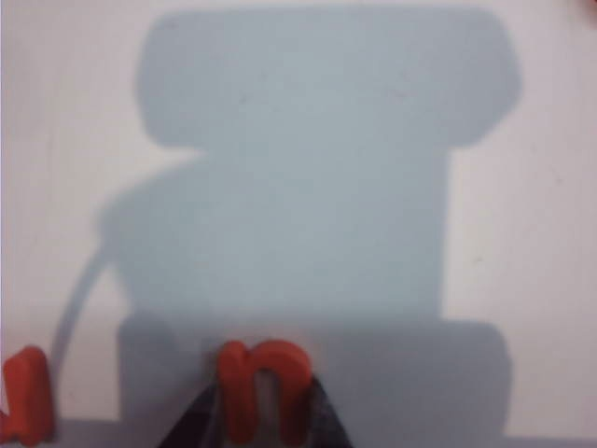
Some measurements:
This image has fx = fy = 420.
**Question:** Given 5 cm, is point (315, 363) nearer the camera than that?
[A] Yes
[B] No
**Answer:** B

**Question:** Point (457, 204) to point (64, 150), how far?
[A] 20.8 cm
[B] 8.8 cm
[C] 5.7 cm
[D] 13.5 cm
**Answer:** B

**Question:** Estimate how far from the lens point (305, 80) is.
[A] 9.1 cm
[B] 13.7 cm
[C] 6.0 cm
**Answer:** A

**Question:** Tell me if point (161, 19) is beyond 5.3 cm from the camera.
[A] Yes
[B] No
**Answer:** A

